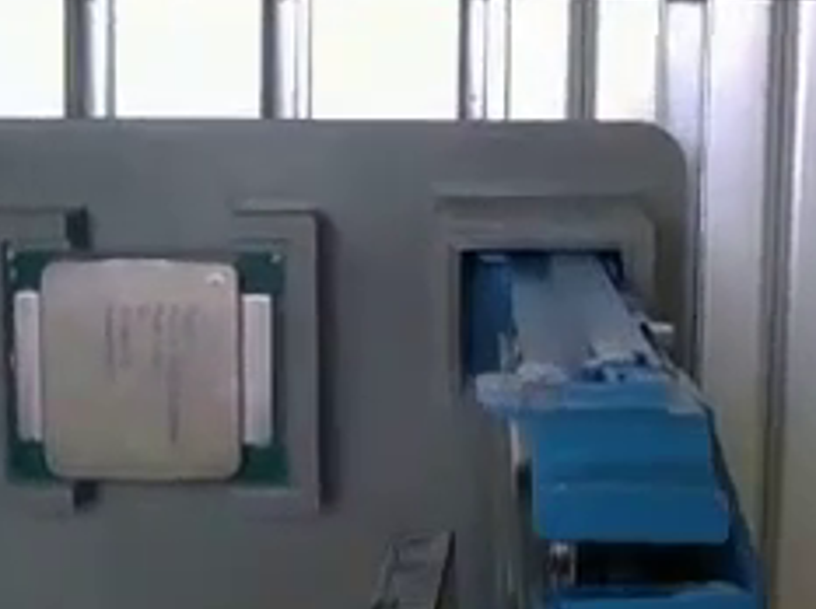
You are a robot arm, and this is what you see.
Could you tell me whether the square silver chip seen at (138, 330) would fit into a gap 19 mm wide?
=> No
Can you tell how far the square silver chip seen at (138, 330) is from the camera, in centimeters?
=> 25.9 cm
